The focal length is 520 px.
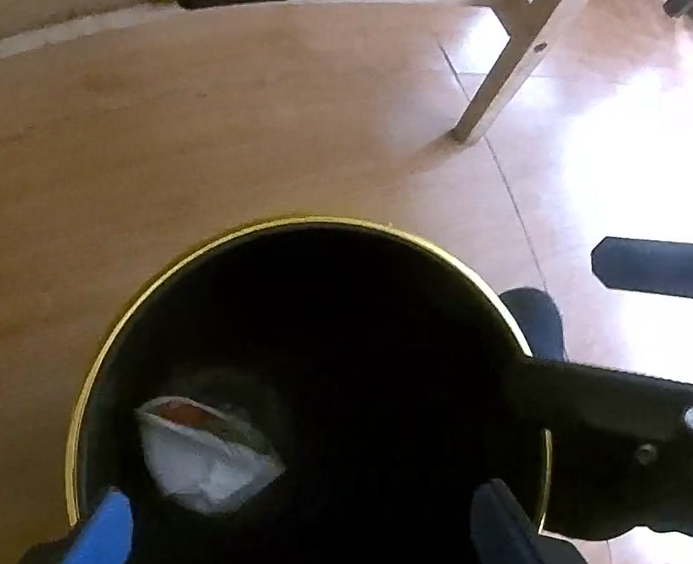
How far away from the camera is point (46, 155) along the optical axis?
17.52 inches

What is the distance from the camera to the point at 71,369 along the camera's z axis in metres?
0.407

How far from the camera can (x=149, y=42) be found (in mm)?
519

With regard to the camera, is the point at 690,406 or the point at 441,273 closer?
the point at 690,406

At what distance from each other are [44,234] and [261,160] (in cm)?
23.0

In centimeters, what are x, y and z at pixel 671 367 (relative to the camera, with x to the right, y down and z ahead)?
(52.8, 11.7, 71.6)

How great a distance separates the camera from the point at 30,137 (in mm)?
443

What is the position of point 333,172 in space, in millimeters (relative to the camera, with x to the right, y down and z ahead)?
(-12, -119, 557)

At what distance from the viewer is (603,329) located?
2.180 feet

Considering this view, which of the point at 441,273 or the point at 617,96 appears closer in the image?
the point at 441,273

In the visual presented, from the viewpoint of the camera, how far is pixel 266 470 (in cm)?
28.5

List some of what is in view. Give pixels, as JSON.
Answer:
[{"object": "black bin", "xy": [536, 436]}]

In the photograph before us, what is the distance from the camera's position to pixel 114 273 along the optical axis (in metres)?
0.443

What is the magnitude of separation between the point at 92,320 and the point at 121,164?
6.24 inches

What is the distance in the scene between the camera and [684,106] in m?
0.976

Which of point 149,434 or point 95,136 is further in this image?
point 95,136

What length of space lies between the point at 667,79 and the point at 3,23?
123.9cm

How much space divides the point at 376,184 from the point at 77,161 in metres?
0.316
